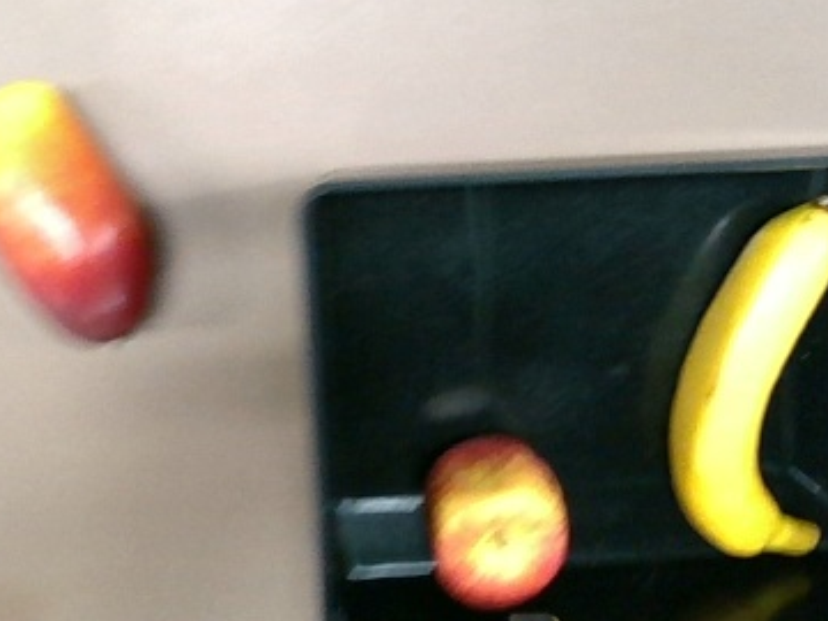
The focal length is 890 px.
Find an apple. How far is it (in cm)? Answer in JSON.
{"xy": [493, 497], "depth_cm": 42.0}
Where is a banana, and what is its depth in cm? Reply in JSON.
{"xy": [748, 332], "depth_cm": 42.9}
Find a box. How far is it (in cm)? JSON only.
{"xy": [514, 302], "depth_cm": 44.8}
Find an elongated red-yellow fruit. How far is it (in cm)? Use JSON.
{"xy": [54, 205], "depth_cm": 37.9}
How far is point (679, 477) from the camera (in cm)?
45.6
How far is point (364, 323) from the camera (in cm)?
44.9
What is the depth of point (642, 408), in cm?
46.6
